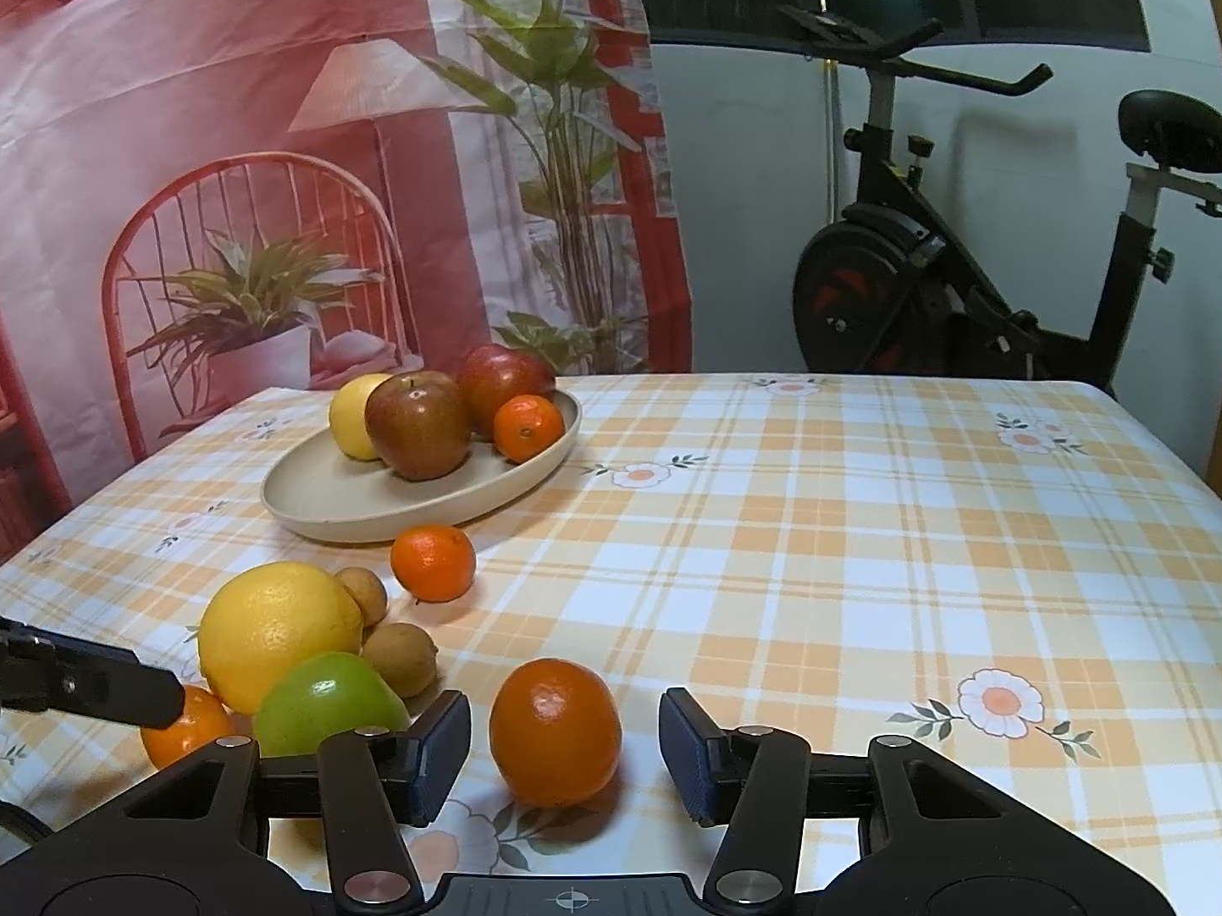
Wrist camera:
Operator: To widen the gap between the orange at (553, 716) and the green apple at (332, 693), which way in the picture should the orange at (553, 716) be slid, left or right?
1: right 2: left
Robot: 1: right
Operator: Which of the two gets the larger horizontal pixel coordinate, the green apple at (332, 693) or the orange at (553, 716)?
1: the orange 2: the green apple
Robot: 1: the orange
Operator: Which way should the yellow fruit at (280, 613) be pushed to move it toward the middle of the photo, left or right?
1: right 2: left
Robot: 1: right
Operator: In a camera frame with z pointing forward, is the z-offset from the yellow fruit at (280, 613) to the orange at (553, 716) positive or negative?
1: positive 2: negative
Robot: 2: negative
Operator: Hit the yellow fruit at (280, 613) from its left side, as seen in the image: would it move toward the picture's middle?
1: yes 2: no
Robot: 1: yes
